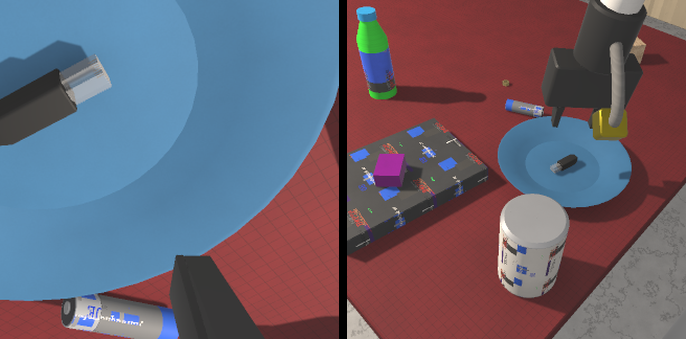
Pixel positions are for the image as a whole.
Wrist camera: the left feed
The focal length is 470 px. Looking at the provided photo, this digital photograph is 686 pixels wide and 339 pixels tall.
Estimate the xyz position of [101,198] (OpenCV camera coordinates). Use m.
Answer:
(-0.032, 0.014, 0.219)

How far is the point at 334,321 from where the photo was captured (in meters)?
0.359

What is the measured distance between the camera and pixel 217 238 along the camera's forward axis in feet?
0.745

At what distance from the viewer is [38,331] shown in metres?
0.289

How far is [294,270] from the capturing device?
0.997ft

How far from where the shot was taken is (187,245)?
0.229 m

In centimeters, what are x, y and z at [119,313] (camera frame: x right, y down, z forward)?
(-2.9, 8.2, 26.7)

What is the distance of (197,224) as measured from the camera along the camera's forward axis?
0.738ft

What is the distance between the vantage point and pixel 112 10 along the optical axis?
0.526 feet

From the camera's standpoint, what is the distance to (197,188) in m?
0.218

